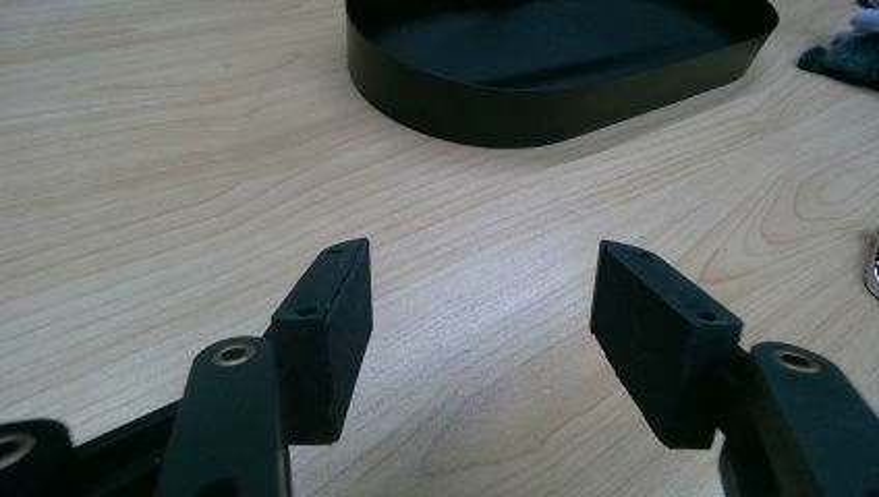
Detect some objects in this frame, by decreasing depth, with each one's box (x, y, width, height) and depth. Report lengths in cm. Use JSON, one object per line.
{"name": "dark green cloth", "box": [798, 35, 81, 54], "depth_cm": 30.2}
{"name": "black oval tray", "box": [346, 0, 431, 147], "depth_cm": 25.6}
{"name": "shiny metal object", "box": [864, 230, 15, 68], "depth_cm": 18.3}

